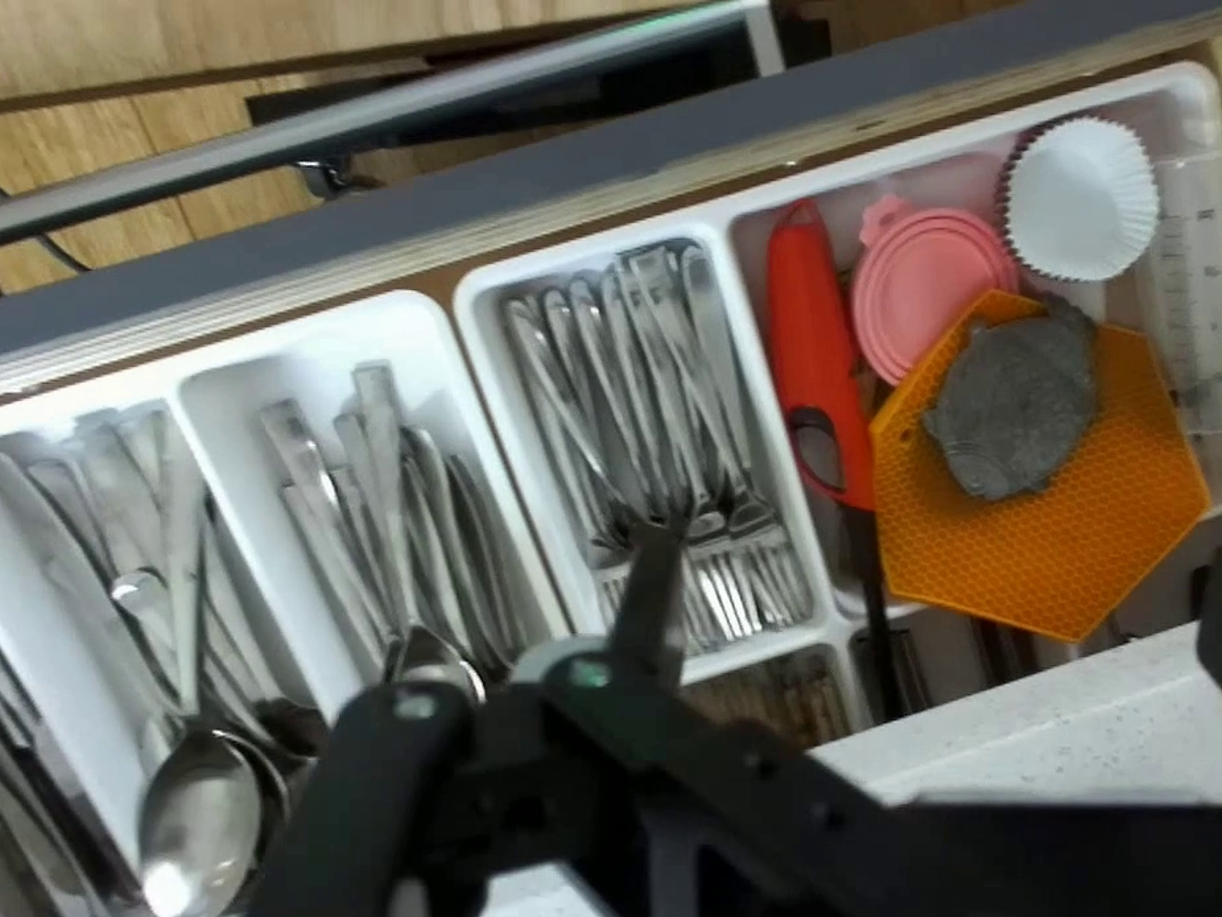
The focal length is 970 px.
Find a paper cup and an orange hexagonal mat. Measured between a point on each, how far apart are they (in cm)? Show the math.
Paper cup: at (1082, 199), depth ≈ 45.4 cm
Orange hexagonal mat: at (1027, 554), depth ≈ 49.4 cm
Gap across the image ≈ 17.0 cm
Depth gap = 49.4 - 45.4 = 4.0 cm
Distance = √(gap across the image² + depth gap²) = √(17.0² + 4.0²) = 17.5 cm
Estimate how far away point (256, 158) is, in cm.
35.9
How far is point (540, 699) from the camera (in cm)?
11.3
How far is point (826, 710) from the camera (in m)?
0.53
